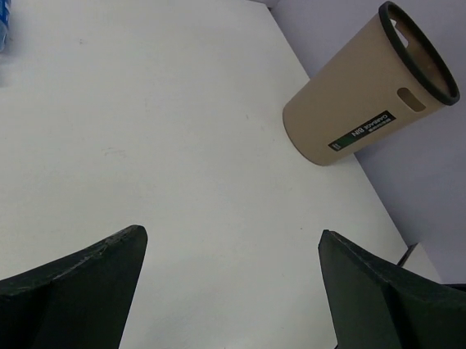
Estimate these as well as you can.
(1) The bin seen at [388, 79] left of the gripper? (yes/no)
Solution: No
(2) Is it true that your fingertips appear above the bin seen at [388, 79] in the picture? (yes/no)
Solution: No
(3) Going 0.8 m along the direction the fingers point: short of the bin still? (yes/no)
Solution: No
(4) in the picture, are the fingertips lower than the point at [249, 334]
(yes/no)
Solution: No
